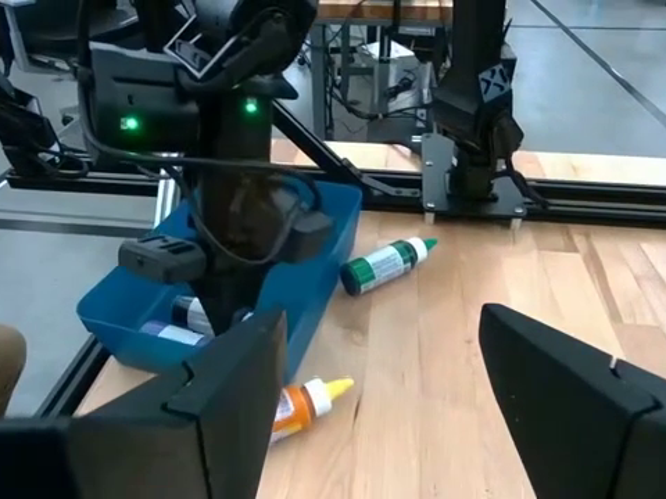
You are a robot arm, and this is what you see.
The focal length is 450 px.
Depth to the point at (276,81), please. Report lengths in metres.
Close to 0.322 metres.
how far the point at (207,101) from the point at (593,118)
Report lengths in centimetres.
It comes to 310.1 centimetres.
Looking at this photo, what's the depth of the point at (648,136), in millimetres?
Roughly 2584 millimetres from the viewpoint.
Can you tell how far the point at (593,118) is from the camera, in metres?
It's roughly 2.772 metres from the lens.
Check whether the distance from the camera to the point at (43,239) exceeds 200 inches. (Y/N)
N
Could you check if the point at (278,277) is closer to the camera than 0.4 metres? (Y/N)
N
